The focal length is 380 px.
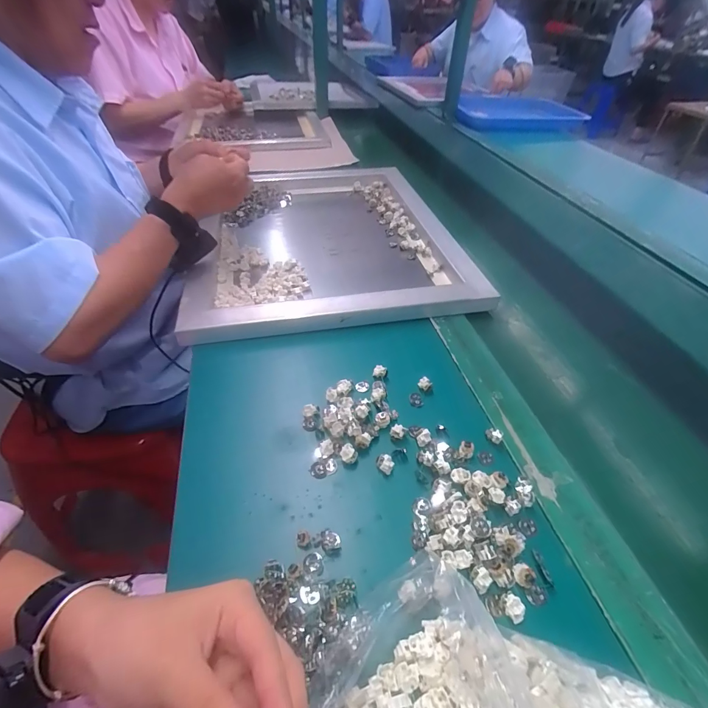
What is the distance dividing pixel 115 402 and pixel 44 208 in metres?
0.312

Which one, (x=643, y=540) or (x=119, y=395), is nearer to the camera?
(x=643, y=540)

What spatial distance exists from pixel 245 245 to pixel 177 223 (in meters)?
0.156

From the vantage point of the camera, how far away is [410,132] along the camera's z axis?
4.518 ft

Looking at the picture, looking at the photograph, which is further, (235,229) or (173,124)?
(173,124)

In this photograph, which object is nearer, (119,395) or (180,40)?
(119,395)

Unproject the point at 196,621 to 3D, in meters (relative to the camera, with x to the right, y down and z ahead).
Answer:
(-0.081, 0.138, 0.197)

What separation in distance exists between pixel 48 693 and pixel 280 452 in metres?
0.207

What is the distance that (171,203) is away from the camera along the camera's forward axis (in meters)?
0.474

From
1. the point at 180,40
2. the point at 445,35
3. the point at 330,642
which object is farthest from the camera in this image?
the point at 445,35

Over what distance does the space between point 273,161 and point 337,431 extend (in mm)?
945

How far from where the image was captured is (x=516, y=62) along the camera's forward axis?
1618 millimetres

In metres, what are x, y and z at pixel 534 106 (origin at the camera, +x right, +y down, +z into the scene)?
(0.666, -0.910, 1.418)

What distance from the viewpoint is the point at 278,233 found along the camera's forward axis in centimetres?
68.1

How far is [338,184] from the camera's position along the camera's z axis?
863 millimetres

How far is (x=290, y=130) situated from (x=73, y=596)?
1375mm

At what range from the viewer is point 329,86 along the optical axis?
152.8 cm

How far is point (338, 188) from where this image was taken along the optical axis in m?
0.860

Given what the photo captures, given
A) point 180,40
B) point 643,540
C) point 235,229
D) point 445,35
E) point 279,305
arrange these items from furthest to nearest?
point 445,35 > point 180,40 > point 235,229 > point 279,305 > point 643,540

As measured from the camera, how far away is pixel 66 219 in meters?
0.443

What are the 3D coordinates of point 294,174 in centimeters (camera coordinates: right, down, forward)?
(-13.1, -40.0, 85.7)

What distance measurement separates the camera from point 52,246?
39.2 centimetres

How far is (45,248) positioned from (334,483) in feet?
1.213
